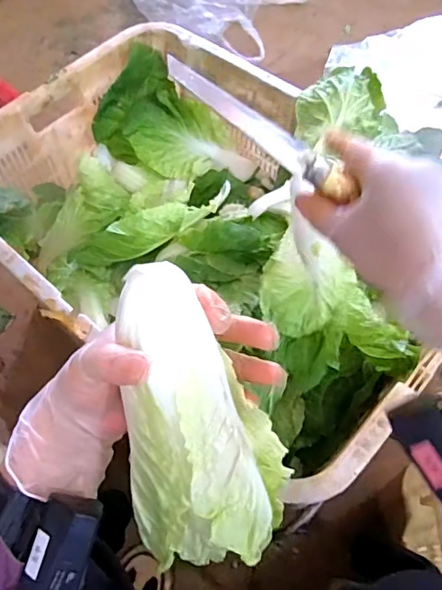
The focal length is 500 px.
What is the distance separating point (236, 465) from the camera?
0.929 feet

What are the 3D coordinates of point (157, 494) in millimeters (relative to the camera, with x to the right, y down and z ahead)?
(-38, 118, 290)

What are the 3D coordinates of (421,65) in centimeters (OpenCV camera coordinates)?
(41.0, -47.2, 105.6)

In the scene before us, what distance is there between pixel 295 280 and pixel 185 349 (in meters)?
0.280

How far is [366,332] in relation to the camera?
1.840 feet

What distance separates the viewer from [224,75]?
2.609 feet

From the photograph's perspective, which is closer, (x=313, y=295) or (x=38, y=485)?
(x=38, y=485)

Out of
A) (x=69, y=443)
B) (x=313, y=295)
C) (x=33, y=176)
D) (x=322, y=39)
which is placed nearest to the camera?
(x=69, y=443)

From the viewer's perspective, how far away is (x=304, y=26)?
1.439 metres

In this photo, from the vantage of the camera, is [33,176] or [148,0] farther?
[148,0]

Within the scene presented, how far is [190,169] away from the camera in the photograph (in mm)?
835

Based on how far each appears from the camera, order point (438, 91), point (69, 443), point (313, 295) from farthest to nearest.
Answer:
1. point (438, 91)
2. point (313, 295)
3. point (69, 443)

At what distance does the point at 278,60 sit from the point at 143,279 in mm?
1262

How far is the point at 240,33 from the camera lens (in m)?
1.342

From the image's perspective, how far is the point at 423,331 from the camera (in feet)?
0.920

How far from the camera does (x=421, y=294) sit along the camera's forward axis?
27.5 centimetres

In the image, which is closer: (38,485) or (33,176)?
(38,485)

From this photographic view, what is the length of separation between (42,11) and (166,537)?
1.720m

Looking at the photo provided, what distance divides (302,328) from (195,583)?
444 millimetres

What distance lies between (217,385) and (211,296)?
5.5cm

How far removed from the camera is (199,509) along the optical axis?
28.1 centimetres

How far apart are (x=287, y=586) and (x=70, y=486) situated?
1.739ft

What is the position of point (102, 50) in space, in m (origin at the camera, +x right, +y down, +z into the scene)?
(-0.191, -0.391, 0.792)
